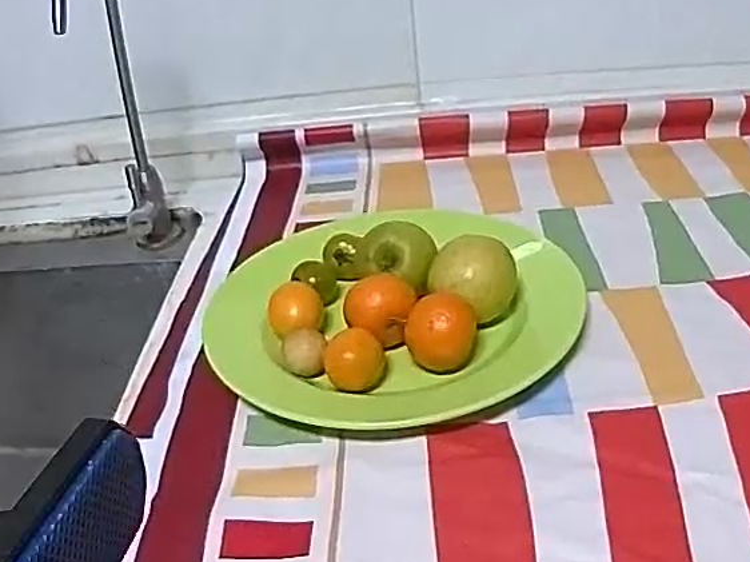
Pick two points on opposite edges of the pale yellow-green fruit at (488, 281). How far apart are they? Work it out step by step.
Physical size ~ 5.0 cm
Opposite edges: (441, 249), (515, 300)
Size in the image = sqrt((515 - 441)**2 + (300 - 249)**2) = 90 px
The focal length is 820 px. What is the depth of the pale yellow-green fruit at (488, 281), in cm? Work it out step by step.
Distance from the camera = focal length * physical size / size in the image = 820 * 5.0 / 90 = 45.6 cm
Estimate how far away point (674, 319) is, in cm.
46.5
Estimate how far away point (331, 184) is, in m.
0.665
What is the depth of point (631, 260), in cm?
53.0
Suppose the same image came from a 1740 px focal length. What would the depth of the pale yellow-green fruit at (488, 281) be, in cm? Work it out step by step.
Distance from the camera = focal length * physical size / size in the image = 1740 * 5.0 / 90 = 96.7 cm
